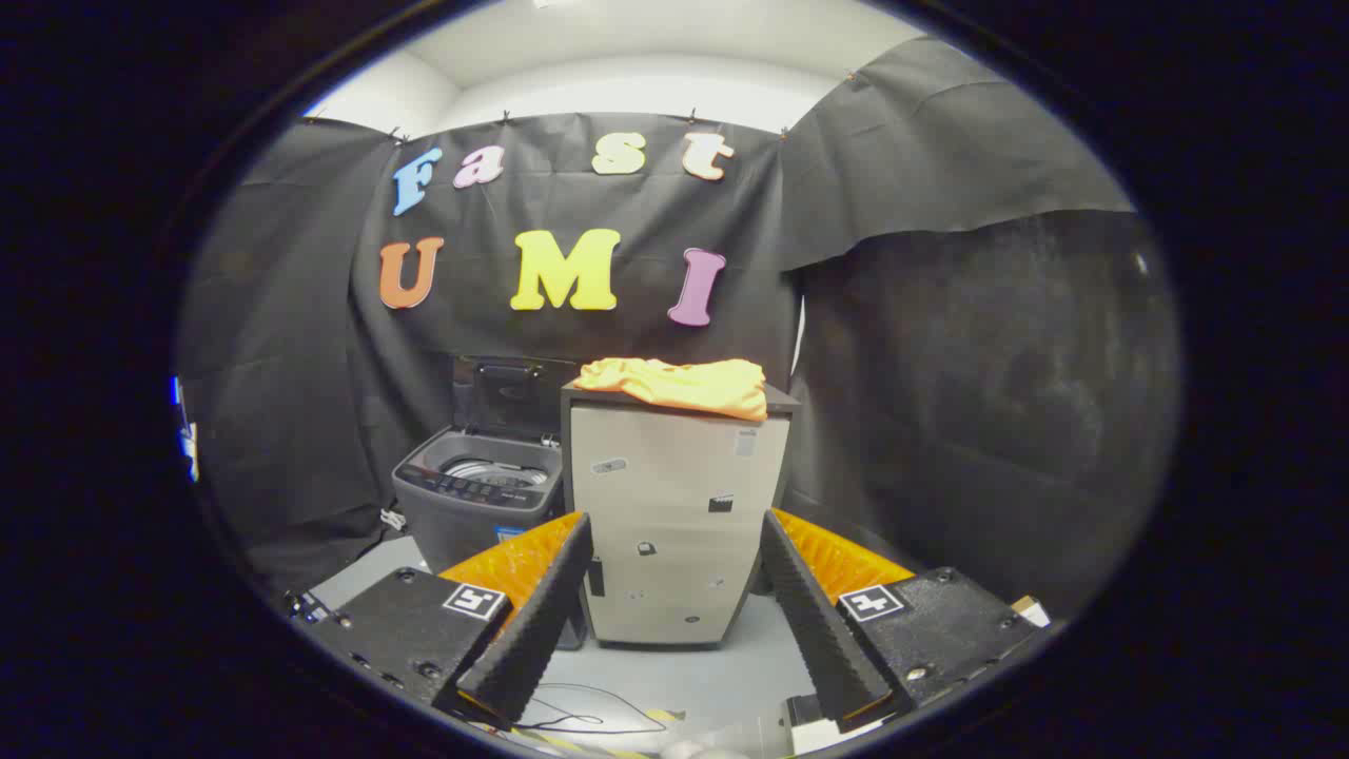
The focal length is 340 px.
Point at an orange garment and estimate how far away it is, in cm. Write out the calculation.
Position in the image: (680, 384)
Edge pixels: (588, 364), (764, 393)
Size in pixels = √((764 - 588)² + (393 - 364)²) = 178 px
True size ≈ 30.2 cm
Distance = focal length × true size / size in pixels = 340 × 30.2 / 178 = 57.7 cm
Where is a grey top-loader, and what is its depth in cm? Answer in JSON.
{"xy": [474, 506], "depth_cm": 51.1}
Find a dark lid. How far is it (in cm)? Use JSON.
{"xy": [509, 395], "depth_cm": 77.9}
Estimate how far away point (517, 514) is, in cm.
52.6
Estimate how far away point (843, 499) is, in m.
0.845
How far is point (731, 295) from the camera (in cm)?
113.5
